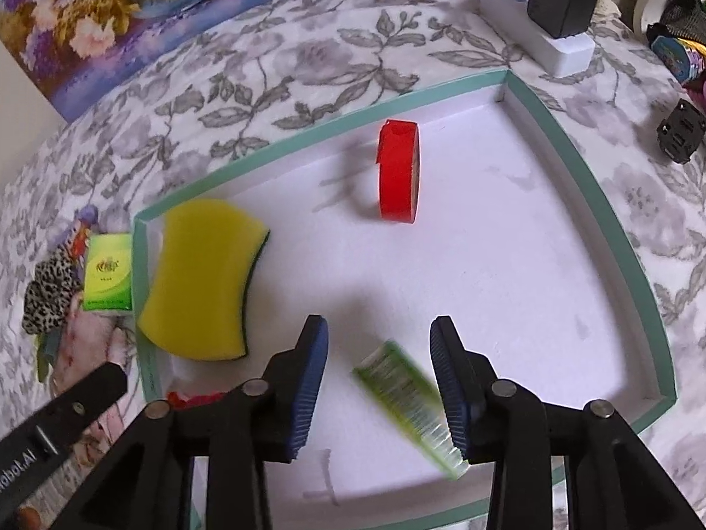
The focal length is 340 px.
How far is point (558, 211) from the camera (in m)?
0.184
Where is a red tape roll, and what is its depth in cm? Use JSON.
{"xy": [398, 137], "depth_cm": 15.9}
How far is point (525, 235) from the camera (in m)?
0.184
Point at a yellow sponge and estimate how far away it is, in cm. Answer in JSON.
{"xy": [212, 243], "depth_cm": 18.1}
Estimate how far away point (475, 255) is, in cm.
18.5
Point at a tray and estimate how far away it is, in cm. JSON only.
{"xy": [516, 246], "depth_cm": 18.2}
